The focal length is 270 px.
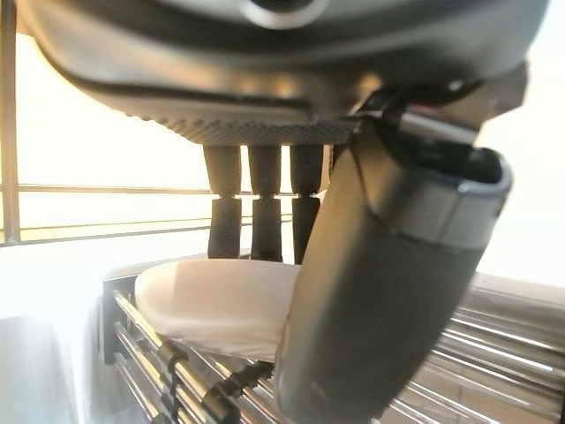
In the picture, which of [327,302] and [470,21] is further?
[327,302]

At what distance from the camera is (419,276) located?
0.06 m

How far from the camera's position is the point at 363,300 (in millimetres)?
60

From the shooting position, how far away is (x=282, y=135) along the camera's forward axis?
93 mm

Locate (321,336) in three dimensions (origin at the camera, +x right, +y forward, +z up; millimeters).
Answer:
(7, 69, -28)

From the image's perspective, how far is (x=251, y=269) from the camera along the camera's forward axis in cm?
10.9

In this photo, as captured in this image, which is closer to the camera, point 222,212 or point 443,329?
point 443,329

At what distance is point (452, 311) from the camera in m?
0.06

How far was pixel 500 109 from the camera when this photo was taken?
5.3cm

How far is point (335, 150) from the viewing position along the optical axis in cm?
9.0

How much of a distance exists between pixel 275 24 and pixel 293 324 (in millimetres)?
69

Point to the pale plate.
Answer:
(212, 305)

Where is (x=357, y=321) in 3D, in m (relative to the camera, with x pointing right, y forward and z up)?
(0.015, 0.063, -0.022)

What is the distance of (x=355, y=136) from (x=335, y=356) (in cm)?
5.5

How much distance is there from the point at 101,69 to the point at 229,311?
0.272 feet

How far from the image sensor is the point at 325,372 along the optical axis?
7.4 cm

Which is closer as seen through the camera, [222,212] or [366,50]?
[366,50]

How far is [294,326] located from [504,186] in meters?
0.06
